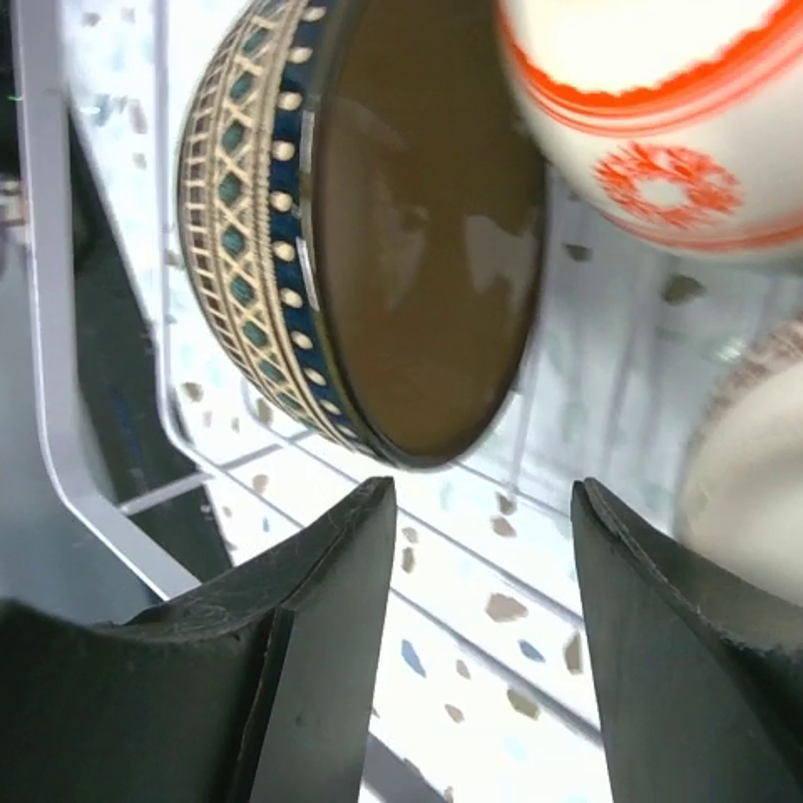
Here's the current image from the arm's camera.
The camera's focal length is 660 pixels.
(1) Report the distance the brown glazed bowl located at x=385, y=342 lies ahead of the fingertips along the gripper's heading.
Solution: Roughly 1.2 cm
(2) Report the distance the white bowl located at x=738, y=129 lies ahead of the fingertips along the gripper's heading.
Solution: Roughly 1.6 cm
(3) what sideways move puts the gripper in line with the brown glazed bowl located at x=385, y=342?
Solution: Left by 1.9 cm
